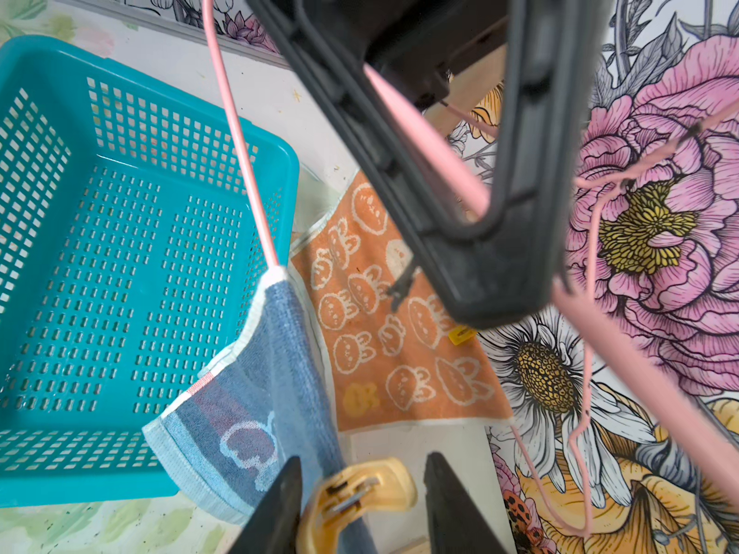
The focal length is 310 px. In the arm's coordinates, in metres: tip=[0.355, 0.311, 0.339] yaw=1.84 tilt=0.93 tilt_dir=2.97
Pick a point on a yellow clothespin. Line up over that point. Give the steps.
Yellow clothespin: at (337, 495)
Where the gripper would land: (367, 466)
Gap right in the picture ≈ -0.011 m
Gap up in the picture ≈ -0.005 m
Picture right, in the arm's axes = (cos(yaw), sin(yaw)) = (cos(1.84), sin(1.84)) = (-0.266, 0.964)
Picture up, in the arm's axes = (-sin(yaw), cos(yaw)) = (-0.964, -0.266)
Move = gap right × picture right + gap up × picture up = -0.011 × (-0.266, 0.964) + (-0.005) × (-0.964, -0.266) = (0.008, -0.009) m
New position = tip + move = (0.355, 0.311) + (0.008, -0.009) = (0.363, 0.302) m
Length of the move = √(0.008² + (-0.009)²) = 0.012 m
Lined up before the move (within 0.02 m)? 0.012 < 0.02, so yes
